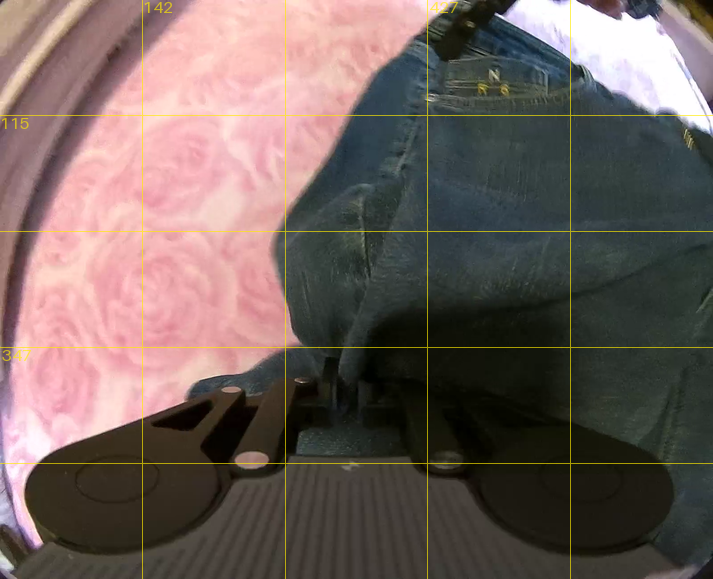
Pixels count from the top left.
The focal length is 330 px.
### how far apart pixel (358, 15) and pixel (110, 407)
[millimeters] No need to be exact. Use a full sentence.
Going straight from pixel (358, 15) to pixel (110, 407) covers 472mm.

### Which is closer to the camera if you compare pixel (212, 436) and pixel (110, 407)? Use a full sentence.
Out of pixel (212, 436) and pixel (110, 407), closest to the camera is pixel (212, 436).

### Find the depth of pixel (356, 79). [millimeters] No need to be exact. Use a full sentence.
Pixel (356, 79) sits 261mm from the camera.

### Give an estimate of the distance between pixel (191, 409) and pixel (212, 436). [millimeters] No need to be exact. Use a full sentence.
Measured in 3D, the distance from pixel (191, 409) to pixel (212, 436) is 17mm.

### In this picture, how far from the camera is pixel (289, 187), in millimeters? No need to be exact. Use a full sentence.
Pixel (289, 187) lies at roughly 242mm from the camera.

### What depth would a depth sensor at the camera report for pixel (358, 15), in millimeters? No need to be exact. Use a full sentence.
Measured from the camera, pixel (358, 15) is 289mm away.

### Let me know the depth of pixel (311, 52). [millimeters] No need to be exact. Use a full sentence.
In camera coordinates, pixel (311, 52) has a depth of 281mm.

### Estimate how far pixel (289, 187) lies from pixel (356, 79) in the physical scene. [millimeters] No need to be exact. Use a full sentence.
The vector from pixel (356, 79) to pixel (289, 187) has a length of 126mm.

